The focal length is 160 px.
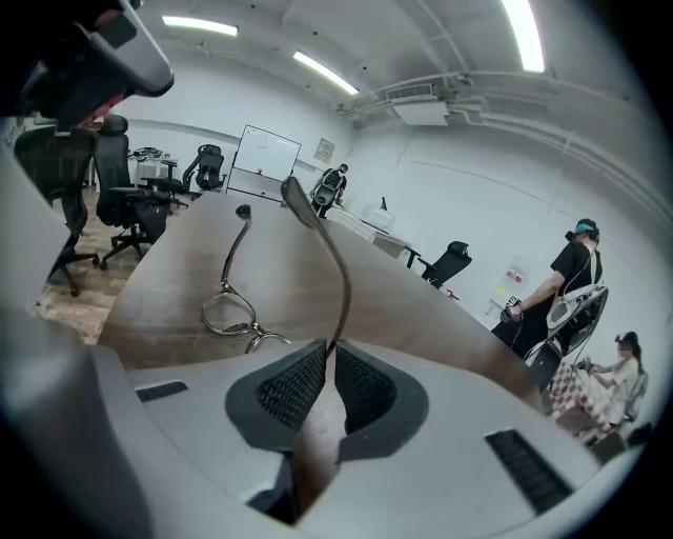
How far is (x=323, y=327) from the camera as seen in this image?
0.617ft

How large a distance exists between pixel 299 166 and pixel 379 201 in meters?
2.144

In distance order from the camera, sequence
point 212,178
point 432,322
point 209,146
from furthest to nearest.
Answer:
point 212,178 → point 209,146 → point 432,322

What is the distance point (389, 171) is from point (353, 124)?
1.964m

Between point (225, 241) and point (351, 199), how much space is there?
11.959ft

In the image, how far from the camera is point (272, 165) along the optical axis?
283.9 centimetres

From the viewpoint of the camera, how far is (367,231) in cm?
184.0

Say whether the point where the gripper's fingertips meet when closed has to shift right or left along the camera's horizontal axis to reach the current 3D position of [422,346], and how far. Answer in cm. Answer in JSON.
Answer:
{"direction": "right", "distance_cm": 15.0}

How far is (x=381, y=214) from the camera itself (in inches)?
72.88

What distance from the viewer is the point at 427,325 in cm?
28.1

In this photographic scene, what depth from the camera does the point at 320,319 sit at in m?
0.200

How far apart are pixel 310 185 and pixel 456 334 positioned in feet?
14.127

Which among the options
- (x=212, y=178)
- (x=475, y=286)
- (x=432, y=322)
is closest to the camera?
(x=432, y=322)

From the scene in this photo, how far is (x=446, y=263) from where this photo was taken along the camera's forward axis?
1555 mm

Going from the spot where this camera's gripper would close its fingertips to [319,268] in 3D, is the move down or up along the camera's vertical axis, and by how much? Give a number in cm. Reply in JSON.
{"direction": "up", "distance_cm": 4.2}

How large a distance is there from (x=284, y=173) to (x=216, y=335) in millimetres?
3627

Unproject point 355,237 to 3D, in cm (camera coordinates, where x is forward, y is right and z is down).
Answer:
(79.5, 11.6, -13.3)

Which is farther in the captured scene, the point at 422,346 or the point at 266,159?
the point at 266,159

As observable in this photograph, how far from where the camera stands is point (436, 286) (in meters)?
1.507

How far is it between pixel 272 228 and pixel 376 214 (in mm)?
1682

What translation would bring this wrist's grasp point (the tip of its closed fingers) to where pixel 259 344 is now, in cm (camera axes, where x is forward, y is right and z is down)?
(3.0, -6.5, 2.6)

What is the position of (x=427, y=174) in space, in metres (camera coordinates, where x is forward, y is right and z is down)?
(2.205, 1.568, -1.484)

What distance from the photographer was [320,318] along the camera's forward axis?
0.201 metres

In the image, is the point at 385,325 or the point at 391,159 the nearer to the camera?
the point at 385,325

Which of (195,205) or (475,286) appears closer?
(195,205)

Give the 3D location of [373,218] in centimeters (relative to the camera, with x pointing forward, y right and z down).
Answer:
(189.9, 50.6, -56.1)

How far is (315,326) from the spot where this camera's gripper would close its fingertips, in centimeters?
8.3
